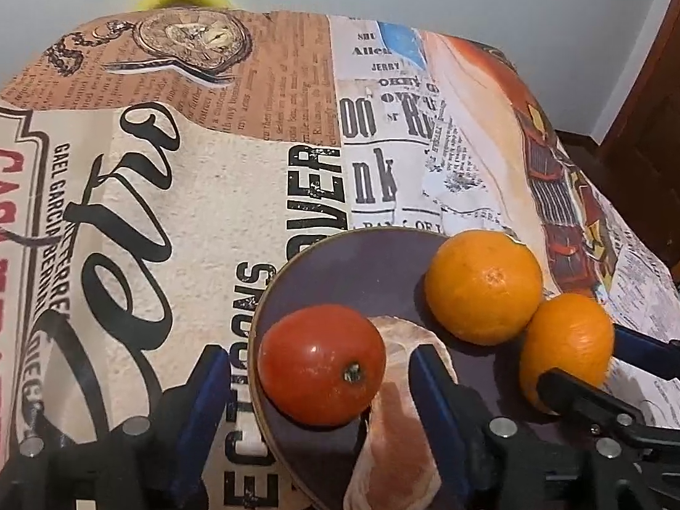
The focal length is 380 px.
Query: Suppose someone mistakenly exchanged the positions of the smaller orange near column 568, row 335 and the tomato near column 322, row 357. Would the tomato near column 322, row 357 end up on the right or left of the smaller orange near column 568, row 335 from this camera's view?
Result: right
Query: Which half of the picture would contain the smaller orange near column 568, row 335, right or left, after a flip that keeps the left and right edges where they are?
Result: right
